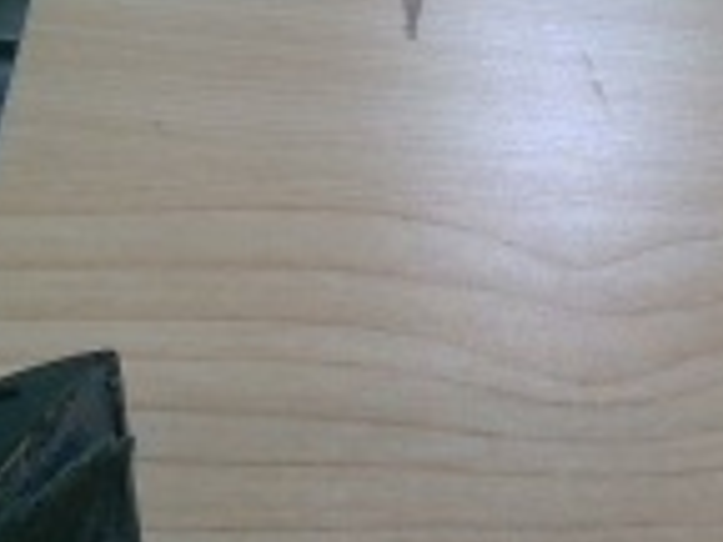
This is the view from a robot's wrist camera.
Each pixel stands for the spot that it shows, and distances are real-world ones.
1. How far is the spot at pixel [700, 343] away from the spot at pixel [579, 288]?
21 millimeters
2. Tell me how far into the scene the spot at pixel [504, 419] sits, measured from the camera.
148 millimeters
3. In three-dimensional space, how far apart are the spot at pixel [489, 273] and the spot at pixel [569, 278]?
13 millimeters
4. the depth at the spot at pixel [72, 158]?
183 millimeters
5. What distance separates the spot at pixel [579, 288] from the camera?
169 millimeters
